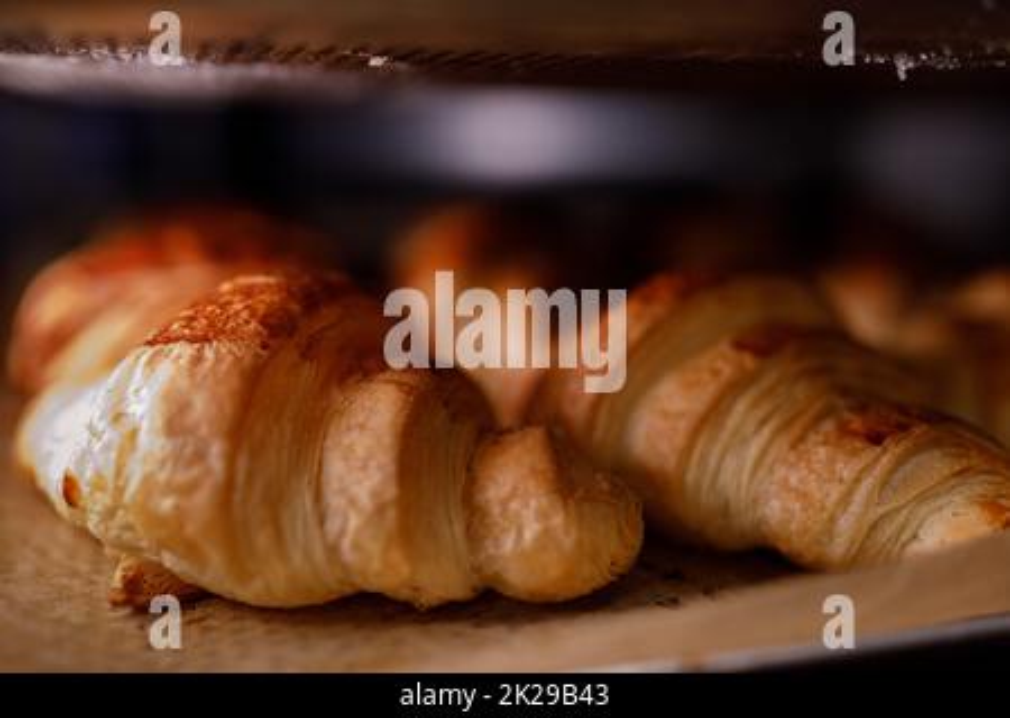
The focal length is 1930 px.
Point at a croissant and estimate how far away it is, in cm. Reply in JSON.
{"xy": [319, 465], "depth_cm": 42.8}
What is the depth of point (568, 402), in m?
0.474
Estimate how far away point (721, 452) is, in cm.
46.3
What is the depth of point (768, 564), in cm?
47.0
